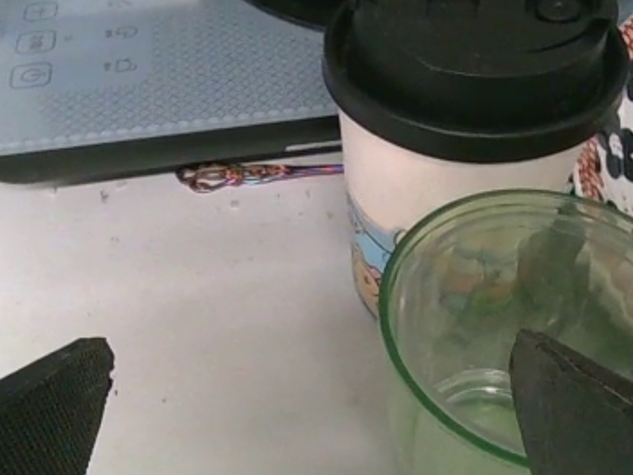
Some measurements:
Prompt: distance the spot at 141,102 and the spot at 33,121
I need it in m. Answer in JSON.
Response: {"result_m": 0.04}

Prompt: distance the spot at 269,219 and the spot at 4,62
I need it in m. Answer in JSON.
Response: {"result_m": 0.14}

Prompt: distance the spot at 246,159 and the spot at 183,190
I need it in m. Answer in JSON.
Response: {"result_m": 0.03}

